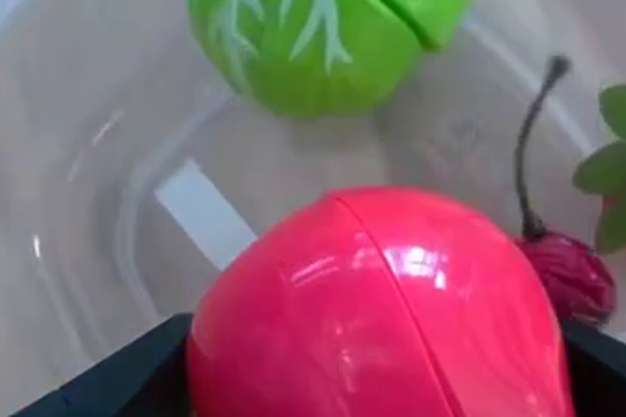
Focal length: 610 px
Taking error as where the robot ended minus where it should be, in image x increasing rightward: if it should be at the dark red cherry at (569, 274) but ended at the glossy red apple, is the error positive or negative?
negative
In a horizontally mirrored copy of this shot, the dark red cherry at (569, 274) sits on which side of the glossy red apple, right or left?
left
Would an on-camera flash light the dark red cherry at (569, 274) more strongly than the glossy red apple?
no
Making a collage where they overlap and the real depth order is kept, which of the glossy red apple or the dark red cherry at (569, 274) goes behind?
the dark red cherry
